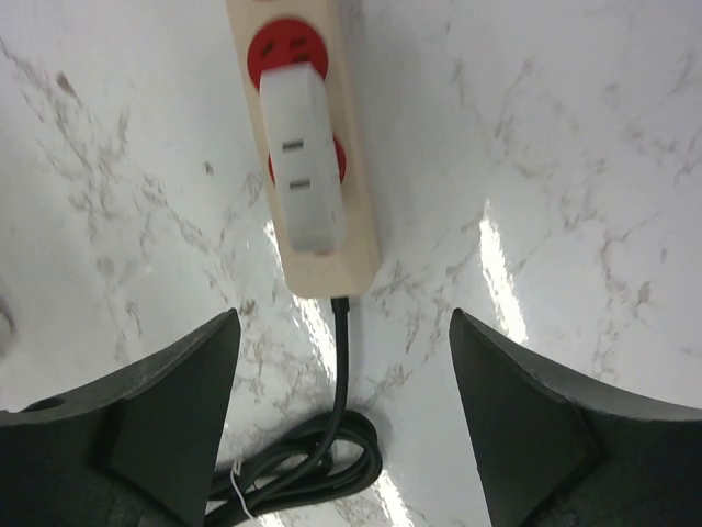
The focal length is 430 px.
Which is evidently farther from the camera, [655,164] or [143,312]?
[143,312]

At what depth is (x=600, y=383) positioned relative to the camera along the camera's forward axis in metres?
0.084

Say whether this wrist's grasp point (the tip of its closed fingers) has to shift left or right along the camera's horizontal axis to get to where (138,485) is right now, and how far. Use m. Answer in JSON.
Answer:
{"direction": "left", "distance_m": 0.037}

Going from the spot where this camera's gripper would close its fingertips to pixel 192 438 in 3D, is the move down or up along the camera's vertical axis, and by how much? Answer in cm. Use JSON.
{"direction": "down", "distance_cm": 2.2}

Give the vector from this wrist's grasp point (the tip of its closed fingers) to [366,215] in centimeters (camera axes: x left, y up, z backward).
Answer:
(-1.0, 4.4, -5.8)

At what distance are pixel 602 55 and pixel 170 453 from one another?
22.8cm

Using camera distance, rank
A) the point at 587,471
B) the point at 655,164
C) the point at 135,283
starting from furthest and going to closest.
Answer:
the point at 135,283 > the point at 655,164 > the point at 587,471

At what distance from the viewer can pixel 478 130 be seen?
0.210 meters

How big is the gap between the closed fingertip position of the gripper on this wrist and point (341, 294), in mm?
66

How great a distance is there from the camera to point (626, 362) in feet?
0.746

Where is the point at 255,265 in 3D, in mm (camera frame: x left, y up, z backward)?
(55, 0, -250)

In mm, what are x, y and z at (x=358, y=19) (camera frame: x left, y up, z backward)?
(-4, 118, -206)

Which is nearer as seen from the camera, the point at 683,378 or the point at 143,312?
the point at 683,378

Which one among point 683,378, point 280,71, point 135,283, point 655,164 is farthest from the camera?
point 135,283

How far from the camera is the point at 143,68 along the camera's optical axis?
0.230m

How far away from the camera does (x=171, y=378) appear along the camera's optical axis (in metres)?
0.093

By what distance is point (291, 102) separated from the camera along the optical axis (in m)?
0.137

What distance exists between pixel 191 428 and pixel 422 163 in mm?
165

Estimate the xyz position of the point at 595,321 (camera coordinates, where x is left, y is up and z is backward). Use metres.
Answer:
(-0.130, -0.030, -0.224)

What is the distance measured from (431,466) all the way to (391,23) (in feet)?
0.822

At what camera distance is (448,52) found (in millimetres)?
203

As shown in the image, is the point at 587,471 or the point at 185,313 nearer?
the point at 587,471

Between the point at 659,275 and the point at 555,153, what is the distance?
0.268 ft

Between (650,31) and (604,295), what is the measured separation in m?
0.123

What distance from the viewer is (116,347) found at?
0.283m

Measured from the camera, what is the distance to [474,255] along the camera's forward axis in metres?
0.226
